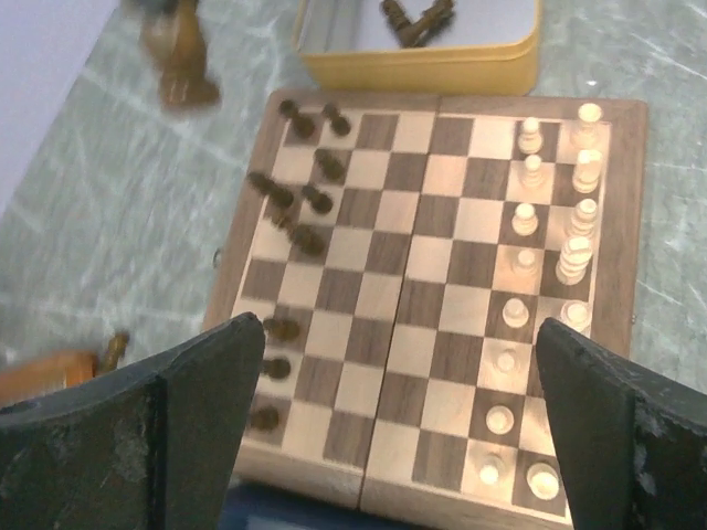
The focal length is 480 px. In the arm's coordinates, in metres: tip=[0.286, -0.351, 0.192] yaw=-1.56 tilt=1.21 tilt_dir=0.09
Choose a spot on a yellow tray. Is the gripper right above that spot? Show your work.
Yellow tray: at (414, 69)
Going straight down, the gripper lands at: (464, 372)
Offset right in the picture ≈ -0.028 m
Offset up in the picture ≈ 0.215 m
Picture right, in the arm's axes = (cos(yaw), sin(yaw)) = (cos(-1.56), sin(-1.56)) = (0.011, -1.000)
Picture up, in the arm's axes = (-sin(yaw), cos(yaw)) = (1.000, 0.011)
Move = offset right × picture right + offset up × picture up = -0.028 × (0.011, -1.000) + 0.215 × (1.000, 0.011) = (0.215, 0.030) m
New position = tip + move = (0.286, -0.351) + (0.215, 0.030) = (0.501, -0.321) m
Distance to move = √(0.215² + 0.030²) = 0.217 m
Lined up (within 0.02 m)? 0.217 ≥ 0.02, so no
